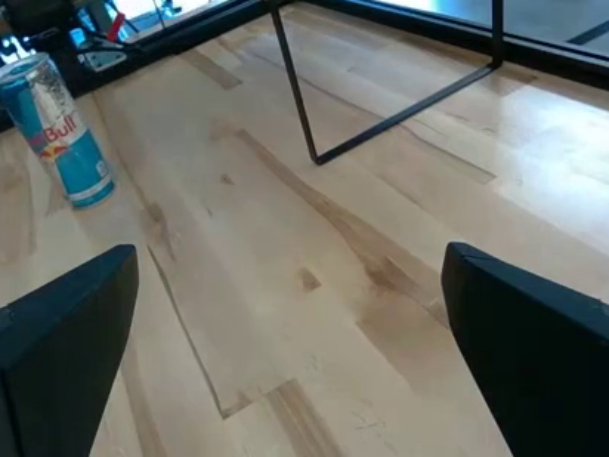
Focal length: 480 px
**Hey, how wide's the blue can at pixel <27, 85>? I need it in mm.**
50 mm

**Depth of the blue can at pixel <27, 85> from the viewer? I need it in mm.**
393 mm

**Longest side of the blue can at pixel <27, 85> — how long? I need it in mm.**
140 mm

